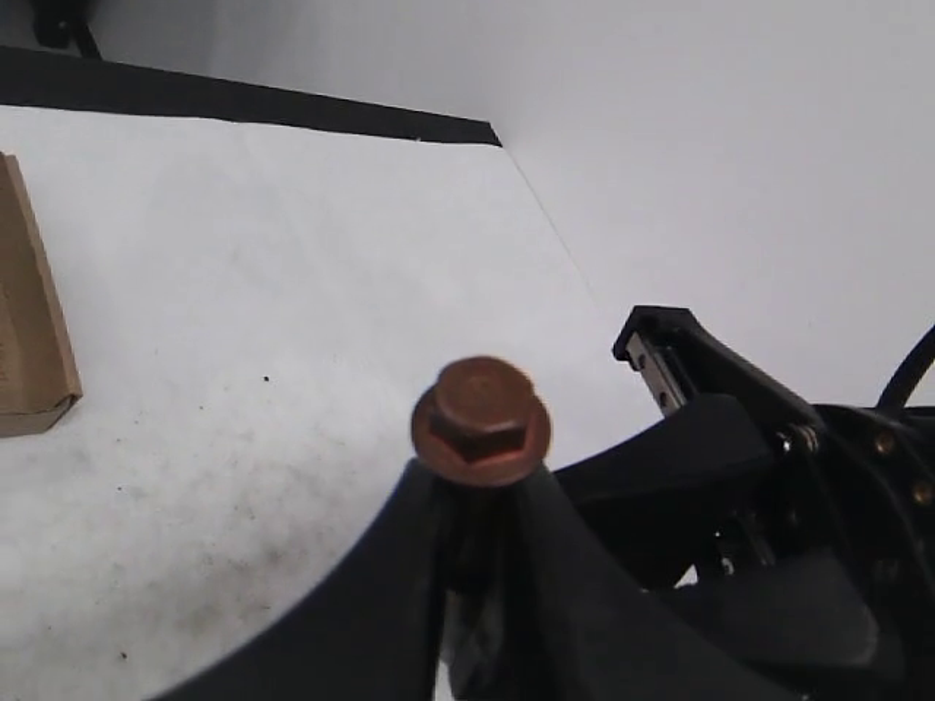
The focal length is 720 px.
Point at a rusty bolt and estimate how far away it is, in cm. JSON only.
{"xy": [482, 430], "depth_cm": 9.0}
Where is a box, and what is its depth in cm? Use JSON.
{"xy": [40, 386], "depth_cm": 36.8}
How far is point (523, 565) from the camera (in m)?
0.09
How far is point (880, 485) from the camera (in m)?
0.15
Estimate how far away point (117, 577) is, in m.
0.36
